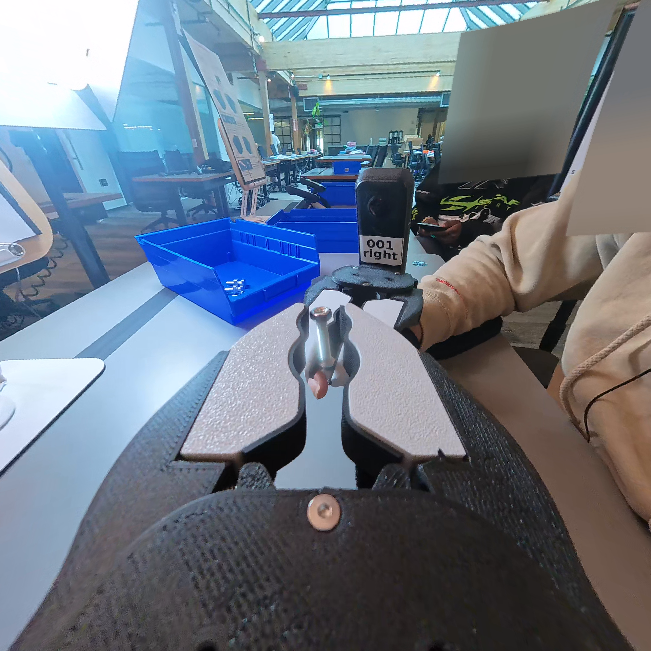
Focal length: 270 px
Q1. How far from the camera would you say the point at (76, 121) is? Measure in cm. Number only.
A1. 47.3

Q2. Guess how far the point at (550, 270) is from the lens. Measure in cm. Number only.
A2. 33.2

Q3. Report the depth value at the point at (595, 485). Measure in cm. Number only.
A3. 22.6

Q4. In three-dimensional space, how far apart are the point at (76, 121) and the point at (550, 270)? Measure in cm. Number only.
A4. 77.3

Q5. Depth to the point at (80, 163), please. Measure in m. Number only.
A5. 4.287

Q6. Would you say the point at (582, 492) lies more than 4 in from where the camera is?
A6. yes

